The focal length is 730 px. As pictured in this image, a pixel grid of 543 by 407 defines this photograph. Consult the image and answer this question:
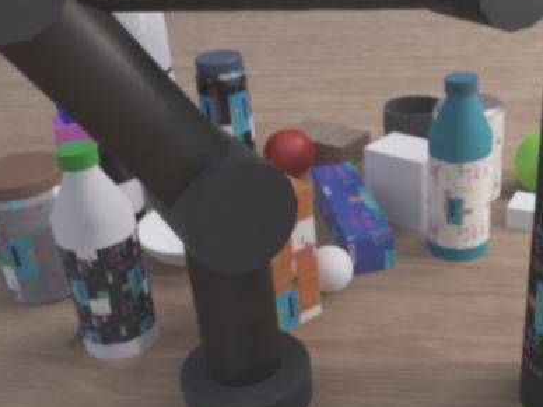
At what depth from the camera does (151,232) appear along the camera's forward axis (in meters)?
0.78

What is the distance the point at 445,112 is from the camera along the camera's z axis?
0.65 metres

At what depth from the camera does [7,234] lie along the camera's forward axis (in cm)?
66.7

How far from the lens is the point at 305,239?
60.6 cm

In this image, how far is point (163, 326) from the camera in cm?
65.4

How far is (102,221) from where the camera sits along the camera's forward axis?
56.7 cm
